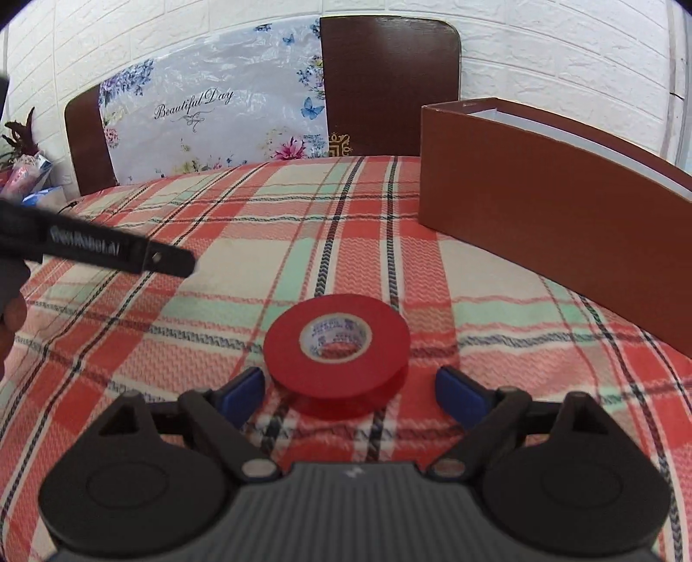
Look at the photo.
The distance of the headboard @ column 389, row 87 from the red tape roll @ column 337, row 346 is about 0.424 m.
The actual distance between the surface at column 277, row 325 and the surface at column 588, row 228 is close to 0.201 m.
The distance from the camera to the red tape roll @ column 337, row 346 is 0.150 m.
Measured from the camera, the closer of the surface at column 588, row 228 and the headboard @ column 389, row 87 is the surface at column 588, row 228.
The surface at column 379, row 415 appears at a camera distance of 0.135 m.
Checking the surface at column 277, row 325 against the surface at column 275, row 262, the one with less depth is the surface at column 277, row 325.
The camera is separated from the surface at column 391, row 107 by 0.422 m.
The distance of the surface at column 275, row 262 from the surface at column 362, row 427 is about 0.149 m.
